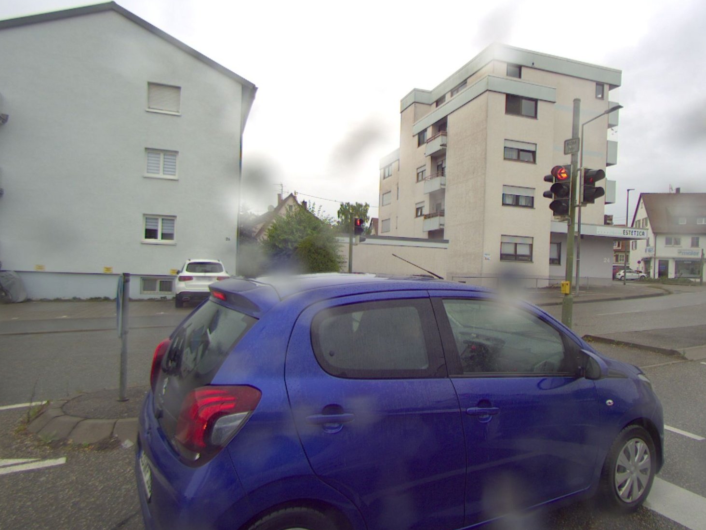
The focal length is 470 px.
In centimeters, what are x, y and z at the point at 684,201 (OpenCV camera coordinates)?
(4899, -906, 6889)

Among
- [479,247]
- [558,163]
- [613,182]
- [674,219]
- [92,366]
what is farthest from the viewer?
[674,219]

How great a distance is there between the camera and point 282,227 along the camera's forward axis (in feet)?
60.0

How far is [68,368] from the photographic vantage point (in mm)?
18889

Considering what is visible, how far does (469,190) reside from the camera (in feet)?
100

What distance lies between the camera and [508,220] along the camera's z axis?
97.3 ft

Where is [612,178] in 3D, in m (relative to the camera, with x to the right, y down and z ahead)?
(19.18, -6.13, 34.52)

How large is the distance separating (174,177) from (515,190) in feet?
66.5

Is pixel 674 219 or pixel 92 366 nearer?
pixel 92 366

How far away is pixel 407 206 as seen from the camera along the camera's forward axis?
39623mm

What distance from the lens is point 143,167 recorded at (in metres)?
20.0

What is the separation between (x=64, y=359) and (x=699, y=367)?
2041 cm

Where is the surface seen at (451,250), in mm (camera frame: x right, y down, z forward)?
(6782, -965, 32329)

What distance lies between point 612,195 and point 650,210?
4222 cm

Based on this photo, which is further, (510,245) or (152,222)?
(510,245)

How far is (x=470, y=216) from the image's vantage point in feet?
98.9

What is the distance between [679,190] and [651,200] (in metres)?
4.84

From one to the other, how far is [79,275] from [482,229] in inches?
847

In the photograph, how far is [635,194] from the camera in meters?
72.4

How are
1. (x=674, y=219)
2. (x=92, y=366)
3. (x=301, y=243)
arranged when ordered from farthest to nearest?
(x=674, y=219), (x=92, y=366), (x=301, y=243)

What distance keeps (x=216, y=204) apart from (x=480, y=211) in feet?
53.0

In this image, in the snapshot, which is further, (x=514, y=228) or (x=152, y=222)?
(x=514, y=228)

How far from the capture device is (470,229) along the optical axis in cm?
3016
